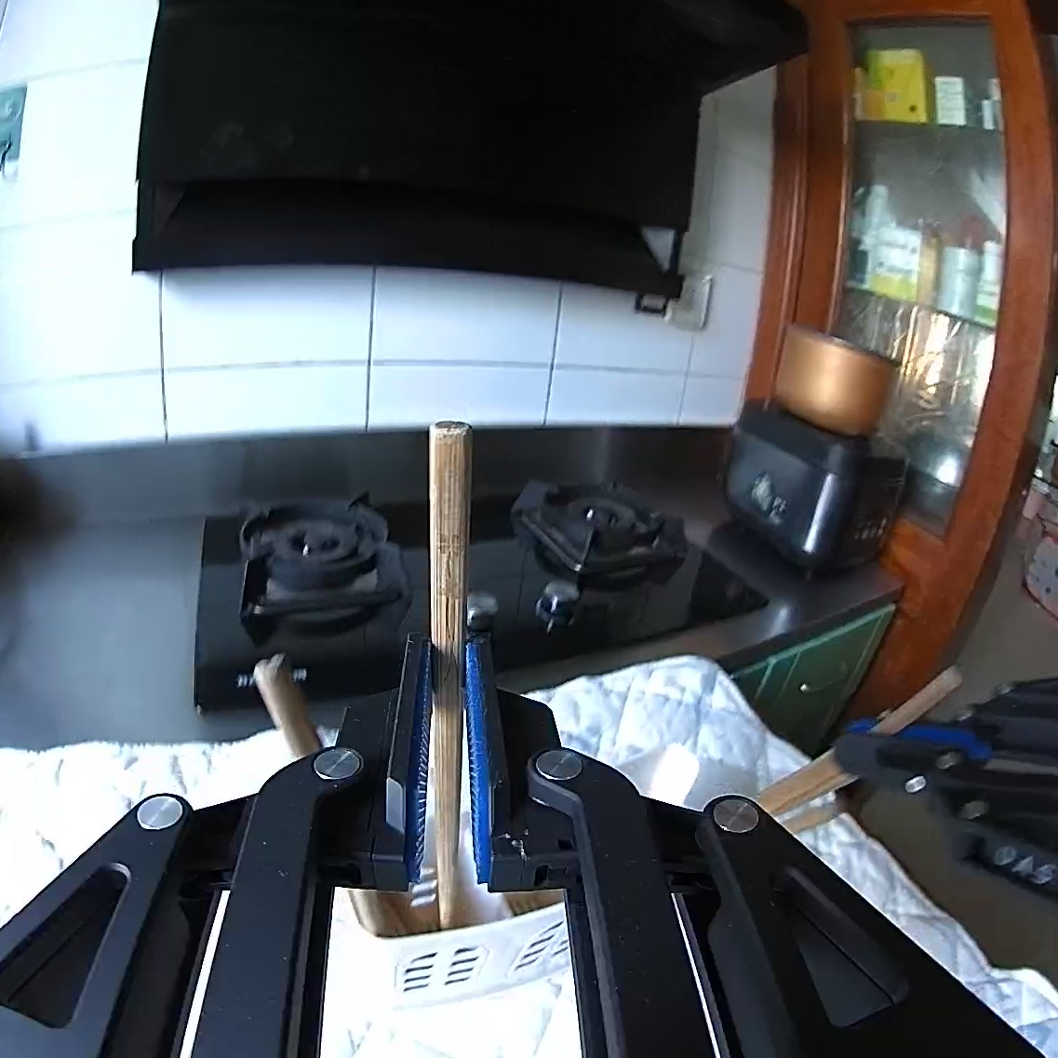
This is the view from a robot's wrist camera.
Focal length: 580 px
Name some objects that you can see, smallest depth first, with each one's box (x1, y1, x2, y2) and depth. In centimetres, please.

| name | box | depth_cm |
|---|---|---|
| white plastic basket | [328, 901, 569, 1009] | 21.1 |
| copper bowl | [774, 325, 897, 436] | 73.1 |
| black kitchen appliance | [725, 405, 908, 570] | 75.0 |
| black gas stove | [195, 481, 766, 712] | 77.3 |

